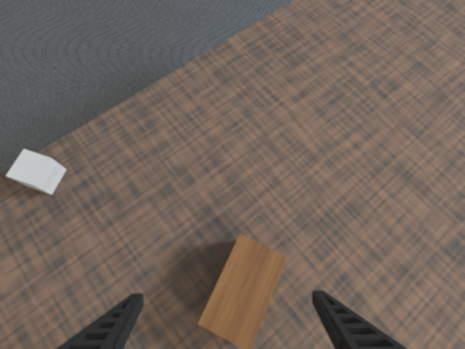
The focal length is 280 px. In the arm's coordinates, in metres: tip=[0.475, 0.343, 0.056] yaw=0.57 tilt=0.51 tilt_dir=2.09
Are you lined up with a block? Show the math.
Block: pixel (243, 292)
Spot straight below the gripper: (225, 292)
Gap right in the image: about 0.012 m
Gap up in the image: about 0.000 m
Image right, in the arm's axes = (cos(yaw), sin(yaw)) = (cos(0.57), sin(0.57)) = (0.842, 0.540)
Image up, in the arm's axes = (-sin(yaw), cos(yaw)) = (-0.540, 0.842)
Move = gap right * image right + gap up * image up = 0.012 * (0.842, 0.540) + 0.000 * (-0.540, 0.842) = (0.010, 0.006) m
Target = tip + move = (0.475, 0.343) + (0.010, 0.006) = (0.485, 0.349) m
Distance to move = sqrt(0.010^2 + 0.006^2) = 0.012 m
Lined up (within 0.02 m)? 0.012 < 0.02, so yes
